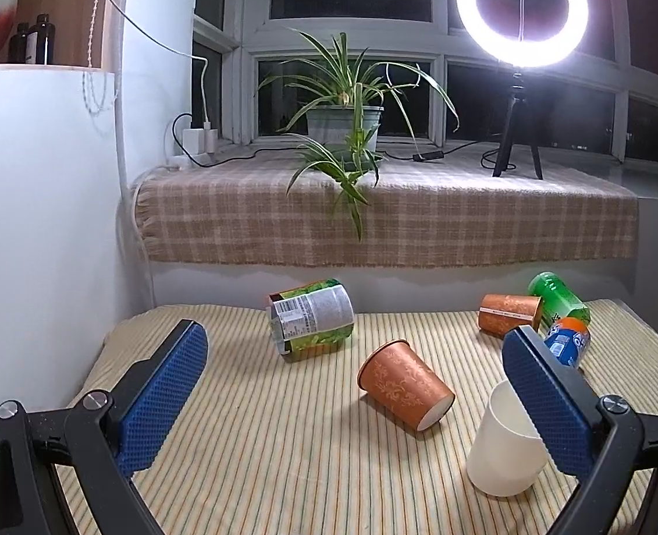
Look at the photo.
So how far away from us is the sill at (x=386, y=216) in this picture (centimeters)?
53.4 cm.

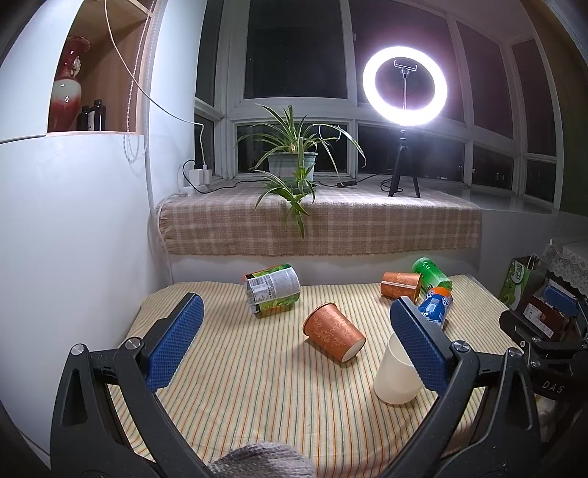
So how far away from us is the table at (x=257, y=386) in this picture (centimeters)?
26.6 cm.

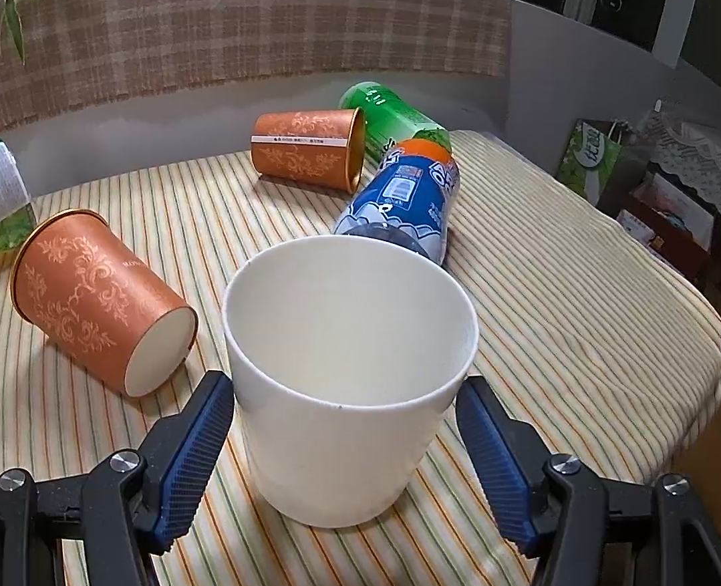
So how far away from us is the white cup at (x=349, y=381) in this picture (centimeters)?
16.3 cm.

